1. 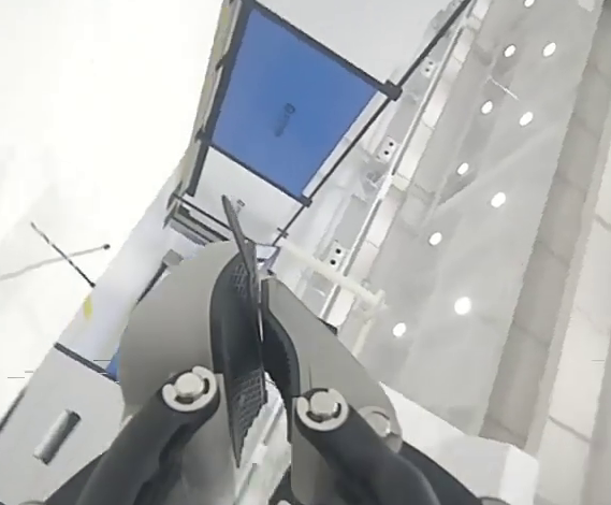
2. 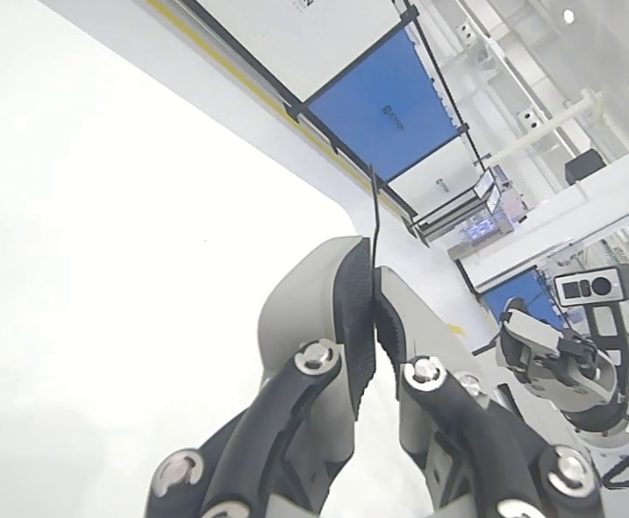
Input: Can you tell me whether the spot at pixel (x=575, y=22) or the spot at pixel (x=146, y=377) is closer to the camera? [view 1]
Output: the spot at pixel (x=146, y=377)
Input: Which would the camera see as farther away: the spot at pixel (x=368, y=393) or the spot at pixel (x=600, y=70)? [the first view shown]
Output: the spot at pixel (x=600, y=70)
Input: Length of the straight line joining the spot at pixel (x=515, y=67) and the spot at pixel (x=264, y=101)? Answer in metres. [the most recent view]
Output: 3.78 m
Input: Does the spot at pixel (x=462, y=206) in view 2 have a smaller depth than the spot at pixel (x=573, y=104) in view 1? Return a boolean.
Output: true
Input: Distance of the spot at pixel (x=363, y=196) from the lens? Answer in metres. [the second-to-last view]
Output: 5.46 m
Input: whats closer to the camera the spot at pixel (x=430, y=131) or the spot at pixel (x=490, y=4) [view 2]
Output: the spot at pixel (x=430, y=131)
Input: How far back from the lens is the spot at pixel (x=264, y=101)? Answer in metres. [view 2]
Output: 2.49 m
